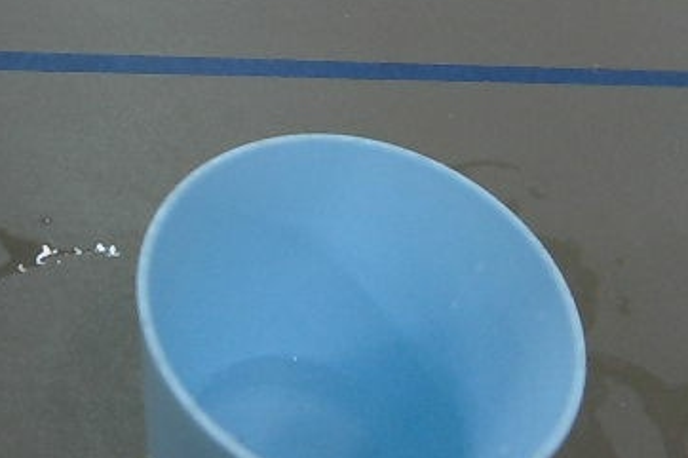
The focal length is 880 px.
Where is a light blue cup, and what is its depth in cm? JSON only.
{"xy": [362, 225], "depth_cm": 18.6}
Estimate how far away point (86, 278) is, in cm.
24.3
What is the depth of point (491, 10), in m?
0.385
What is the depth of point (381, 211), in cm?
18.3
